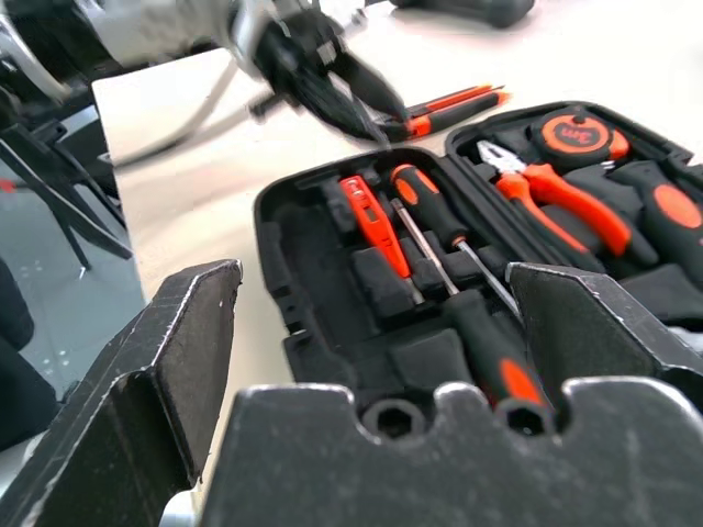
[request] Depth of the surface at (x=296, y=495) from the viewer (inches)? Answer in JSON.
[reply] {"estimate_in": 1.6}
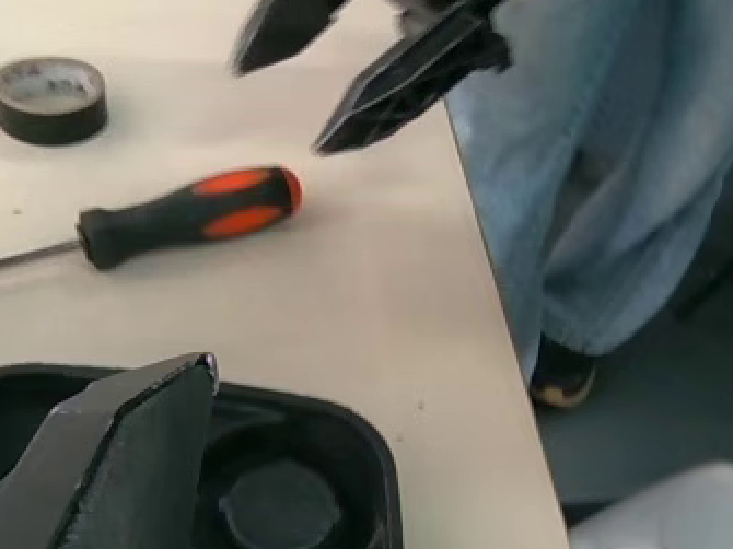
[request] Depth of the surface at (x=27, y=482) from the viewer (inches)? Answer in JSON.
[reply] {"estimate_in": 2.8}
